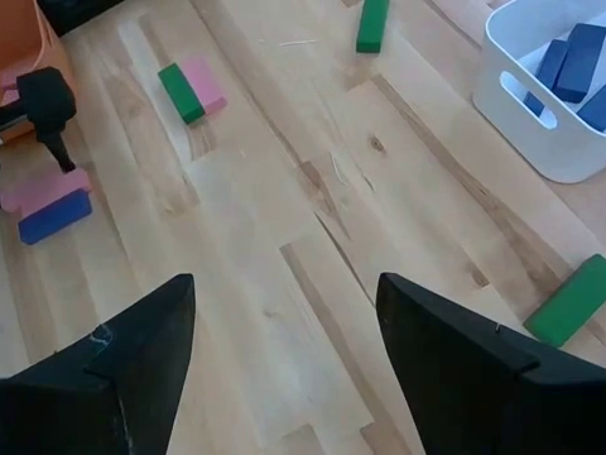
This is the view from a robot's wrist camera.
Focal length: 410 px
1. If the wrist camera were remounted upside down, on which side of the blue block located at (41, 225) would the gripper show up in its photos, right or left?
Left
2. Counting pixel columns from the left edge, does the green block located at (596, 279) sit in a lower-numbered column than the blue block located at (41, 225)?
No
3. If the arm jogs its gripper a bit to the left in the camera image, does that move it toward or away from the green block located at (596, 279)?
Away from
